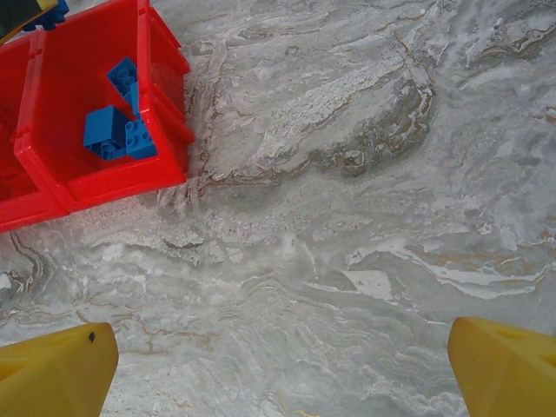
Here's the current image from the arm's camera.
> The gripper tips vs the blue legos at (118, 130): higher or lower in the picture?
Lower.
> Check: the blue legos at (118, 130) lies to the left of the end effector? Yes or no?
yes
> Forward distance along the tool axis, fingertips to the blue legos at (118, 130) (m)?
Approx. 0.258 metres.
